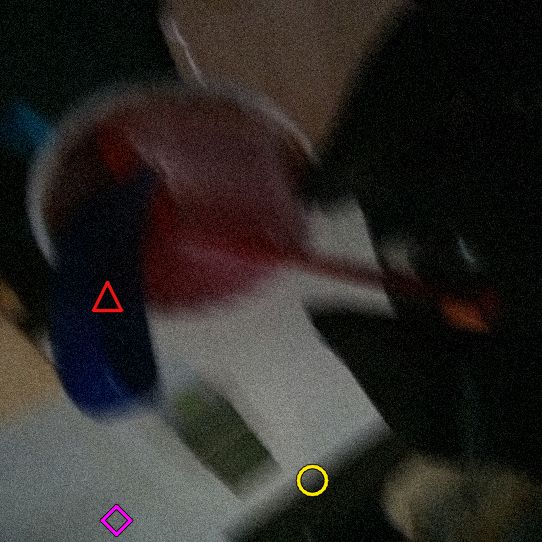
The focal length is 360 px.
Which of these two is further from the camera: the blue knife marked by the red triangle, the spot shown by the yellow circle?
the spot shown by the yellow circle
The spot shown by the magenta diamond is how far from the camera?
12.7 inches
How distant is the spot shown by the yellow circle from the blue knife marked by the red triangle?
15.0 inches
